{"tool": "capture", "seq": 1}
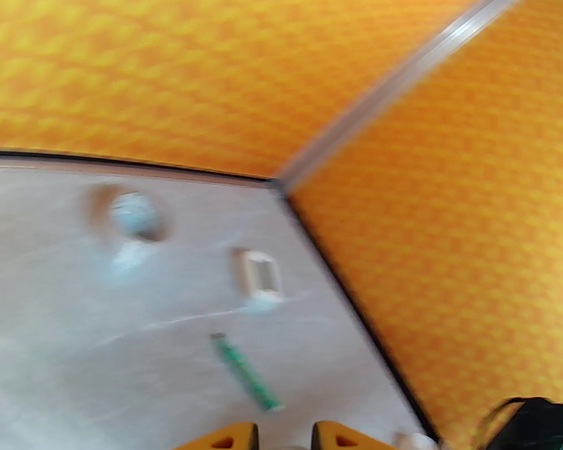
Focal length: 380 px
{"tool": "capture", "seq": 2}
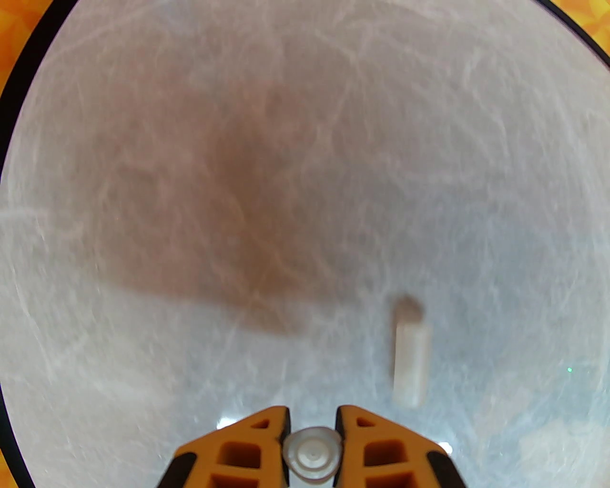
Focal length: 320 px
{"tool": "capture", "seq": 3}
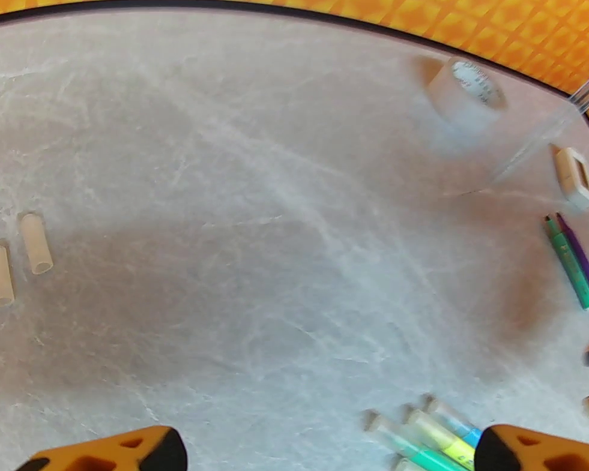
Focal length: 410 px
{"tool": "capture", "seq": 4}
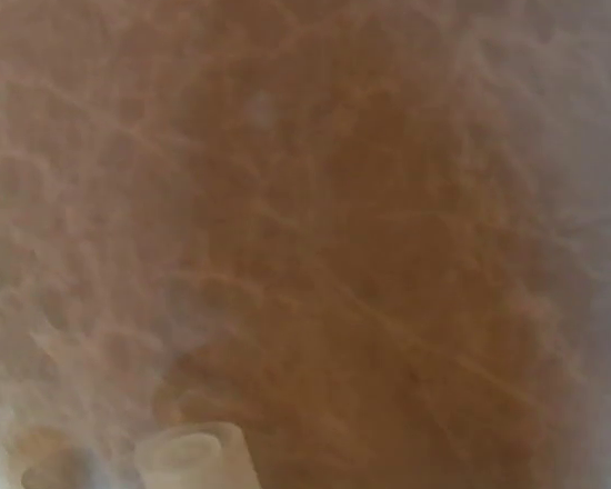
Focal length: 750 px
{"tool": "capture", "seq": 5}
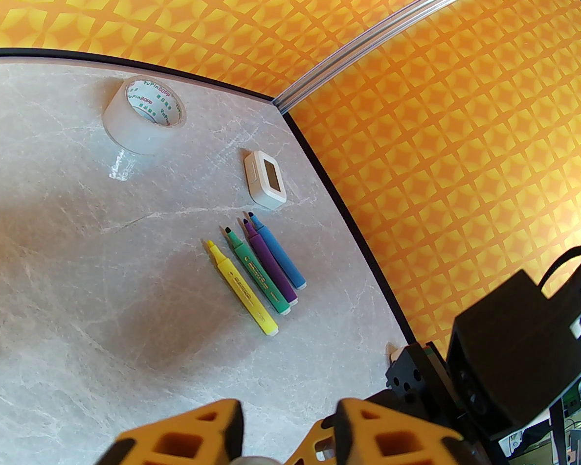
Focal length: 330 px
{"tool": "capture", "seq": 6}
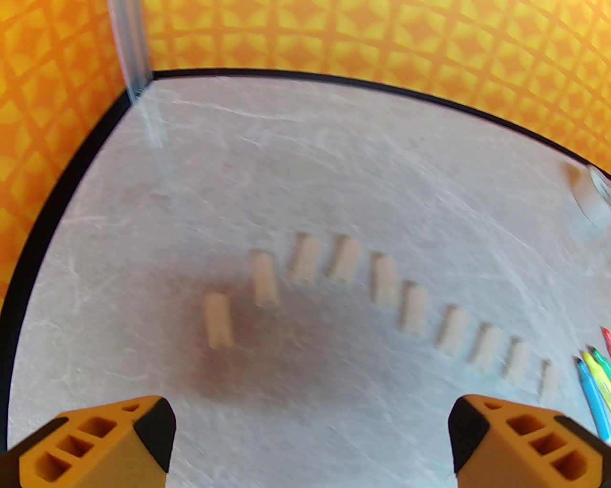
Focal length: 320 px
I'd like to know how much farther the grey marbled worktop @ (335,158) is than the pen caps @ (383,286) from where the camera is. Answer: Roughly 0.063 m.
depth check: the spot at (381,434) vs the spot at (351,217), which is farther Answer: The spot at (351,217).
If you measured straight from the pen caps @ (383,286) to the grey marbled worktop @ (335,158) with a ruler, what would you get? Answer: Roughly 0.136 m.
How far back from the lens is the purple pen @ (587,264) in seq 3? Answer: Roughly 0.373 m.
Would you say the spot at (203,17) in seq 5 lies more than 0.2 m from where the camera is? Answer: Yes.
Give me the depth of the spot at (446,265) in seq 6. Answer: Roughly 0.250 m.
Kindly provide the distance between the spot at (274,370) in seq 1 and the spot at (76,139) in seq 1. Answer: Roughly 0.421 m.
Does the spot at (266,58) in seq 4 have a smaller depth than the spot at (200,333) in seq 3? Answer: Yes.
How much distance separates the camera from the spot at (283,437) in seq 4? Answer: Roughly 0.100 m.
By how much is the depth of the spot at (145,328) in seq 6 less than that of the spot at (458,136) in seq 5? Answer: 0.418 m.
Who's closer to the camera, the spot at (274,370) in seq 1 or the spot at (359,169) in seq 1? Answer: The spot at (274,370) in seq 1.
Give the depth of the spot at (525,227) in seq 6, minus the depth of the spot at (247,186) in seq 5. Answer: -0.185 m.
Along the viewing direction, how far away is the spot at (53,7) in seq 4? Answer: Roughly 0.091 m.
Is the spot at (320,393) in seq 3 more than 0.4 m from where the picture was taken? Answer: No.
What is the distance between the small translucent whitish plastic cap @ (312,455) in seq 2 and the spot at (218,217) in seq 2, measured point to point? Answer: Roughly 0.094 m.
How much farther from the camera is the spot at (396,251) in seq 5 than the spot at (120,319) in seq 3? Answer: 0.516 m.
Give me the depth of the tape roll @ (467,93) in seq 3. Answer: Roughly 0.378 m.
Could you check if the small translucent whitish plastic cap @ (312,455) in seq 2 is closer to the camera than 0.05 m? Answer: No.
